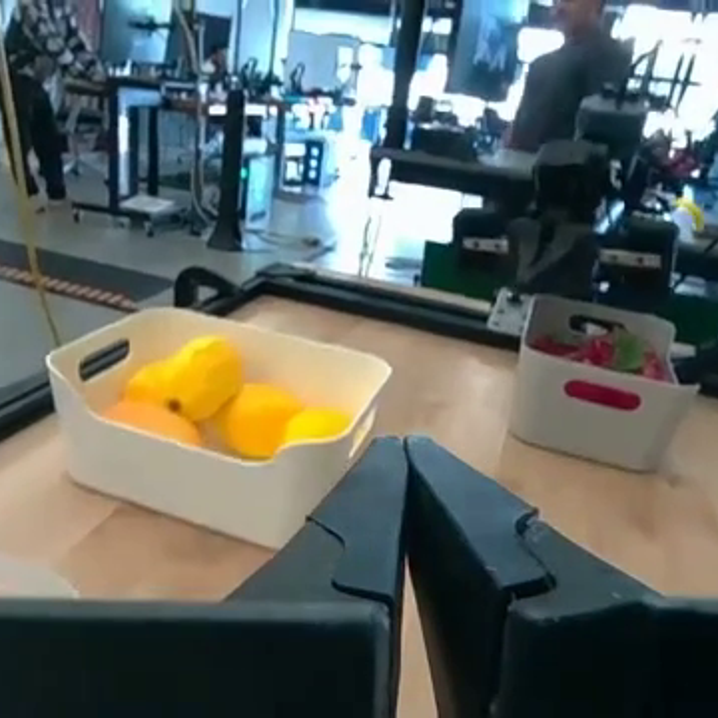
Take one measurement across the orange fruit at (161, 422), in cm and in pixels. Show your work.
Physical span ≈ 5.7 cm
Endpoints: (112, 406), (200, 435)
Span in the image = √((200 − 112)² + (435 − 406)²) = 93 px
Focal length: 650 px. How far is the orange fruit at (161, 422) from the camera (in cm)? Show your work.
Distance from the camera = focal length × physical span ÷ span in the image = 650 × 5.7 ÷ 93 = 39.8 cm
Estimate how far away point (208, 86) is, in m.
4.052
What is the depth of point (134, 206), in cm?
429.9
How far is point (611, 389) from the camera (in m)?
0.503
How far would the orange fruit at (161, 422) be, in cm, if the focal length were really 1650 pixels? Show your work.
Distance from the camera = focal length × physical span ÷ span in the image = 1650 × 5.7 ÷ 93 = 101.1 cm
